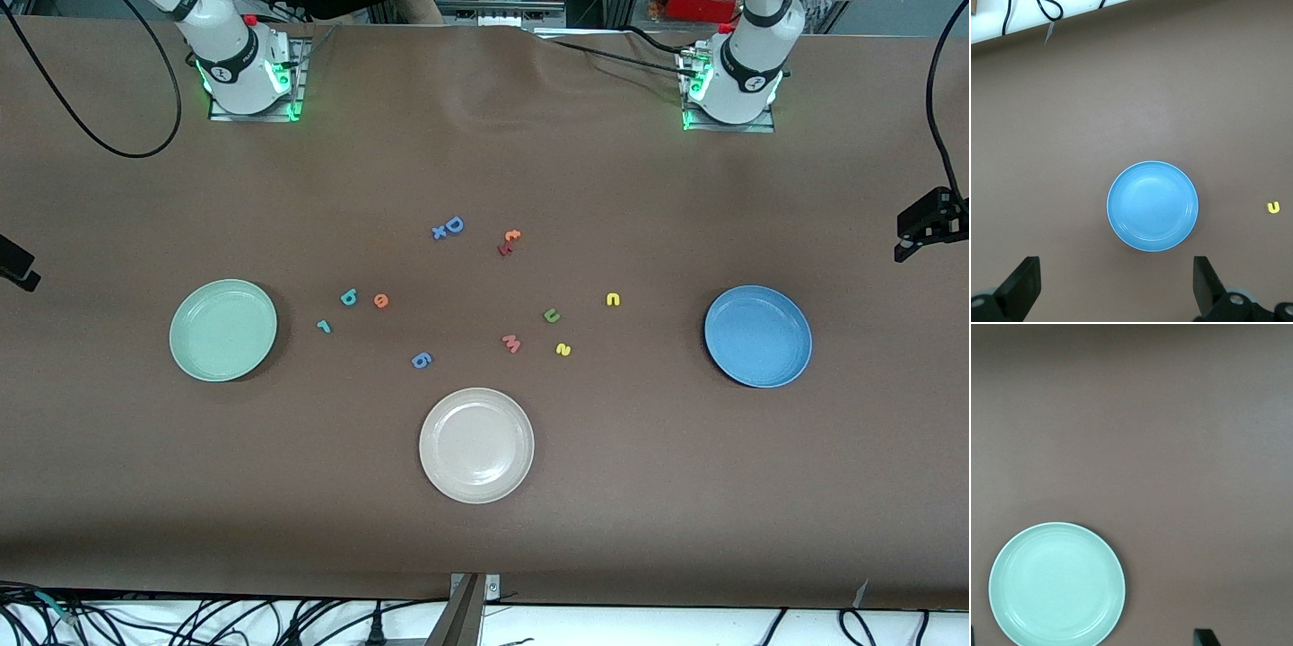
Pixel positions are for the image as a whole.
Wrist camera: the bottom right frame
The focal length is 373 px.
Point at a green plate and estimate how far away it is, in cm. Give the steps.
Position in the image: (1056, 587)
Edges: (988, 589), (1125, 589)
Size in the image = 1125 - 988 = 137 px
True size ≈ 19.9 cm
Distance = focal length × true size / size in the image = 373 × 19.9 / 137 = 54.2 cm
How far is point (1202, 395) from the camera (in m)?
0.559
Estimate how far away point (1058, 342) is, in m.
0.559
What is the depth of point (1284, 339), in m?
0.558
